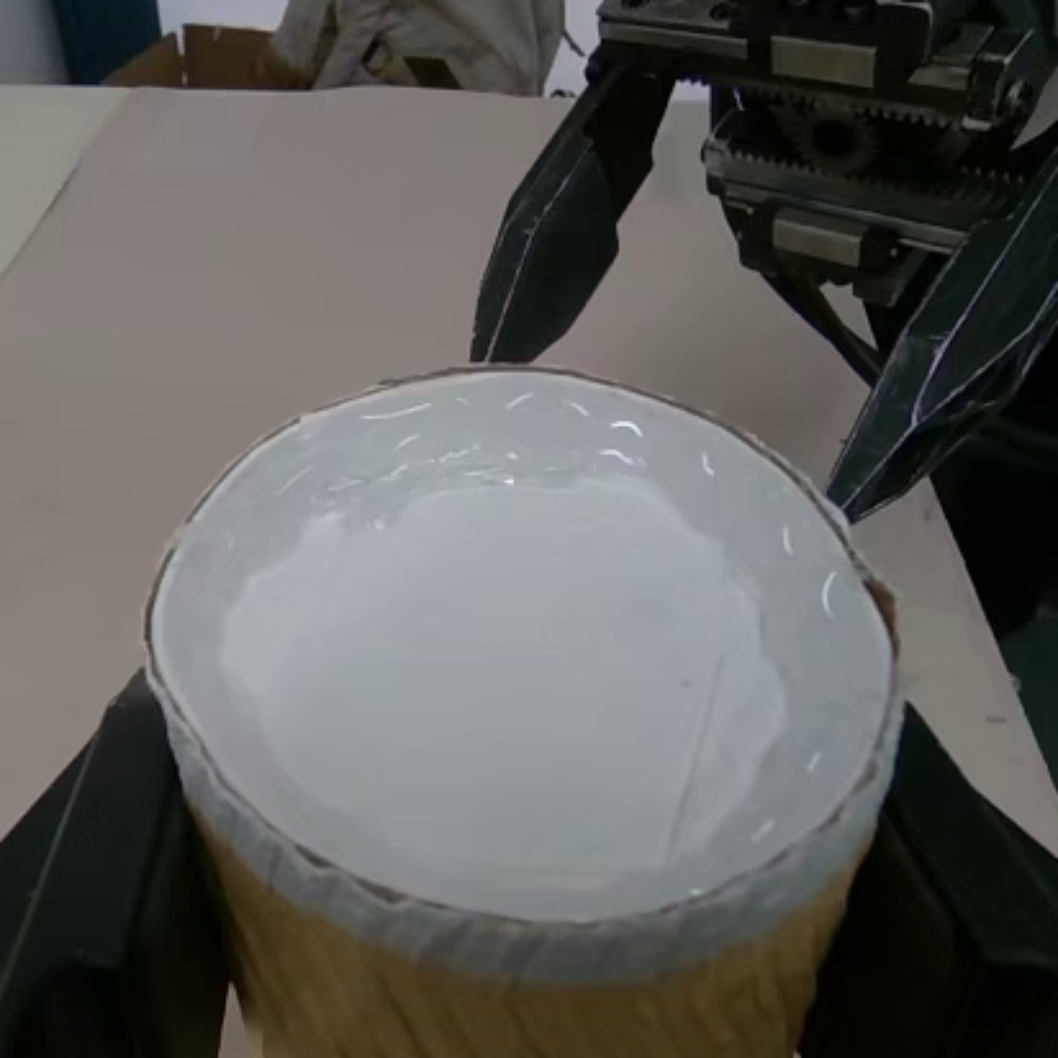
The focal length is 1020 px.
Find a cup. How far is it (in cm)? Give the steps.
Position in the image: (525, 663)
Endpoints: (185, 794), (883, 784)
Span in the image = sqrt((883 - 185)^2 + (794 - 784)^2) = 698 px
Physical span: about 4.5 cm
Distance from the camera = focal length * physical span / span in the image = 1020 * 4.5 / 698 = 6.6 cm
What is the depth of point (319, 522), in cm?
7.8
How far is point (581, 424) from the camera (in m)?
0.082
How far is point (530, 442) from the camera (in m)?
0.082
